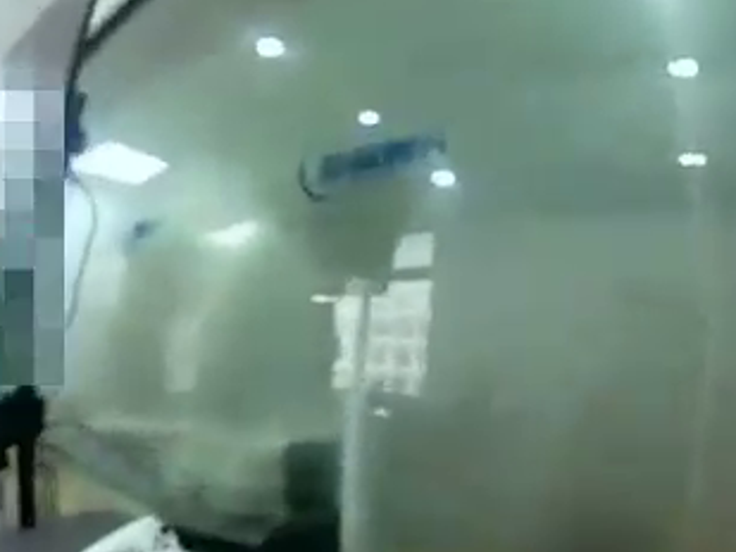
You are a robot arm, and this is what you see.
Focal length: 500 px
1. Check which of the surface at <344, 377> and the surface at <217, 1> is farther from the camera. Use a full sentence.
Of the surface at <344, 377> and the surface at <217, 1>, the one with the larger depth is the surface at <217, 1>.
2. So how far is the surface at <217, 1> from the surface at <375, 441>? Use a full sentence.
The real-world distance between the surface at <217, 1> and the surface at <375, 441> is approximately 109 centimetres.
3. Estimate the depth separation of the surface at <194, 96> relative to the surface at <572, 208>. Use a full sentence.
Relative to the camera, the surface at <194, 96> is deeper than the surface at <572, 208> by 52 centimetres.
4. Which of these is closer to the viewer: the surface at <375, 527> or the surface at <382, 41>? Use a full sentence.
Between the surface at <375, 527> and the surface at <382, 41>, the one closer to the camera is the surface at <375, 527>.
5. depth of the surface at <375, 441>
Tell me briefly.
The scene depth at the surface at <375, 441> is 60 centimetres.
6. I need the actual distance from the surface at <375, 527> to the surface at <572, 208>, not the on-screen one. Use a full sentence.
The actual distance between the surface at <375, 527> and the surface at <572, 208> is close to 45 centimetres.
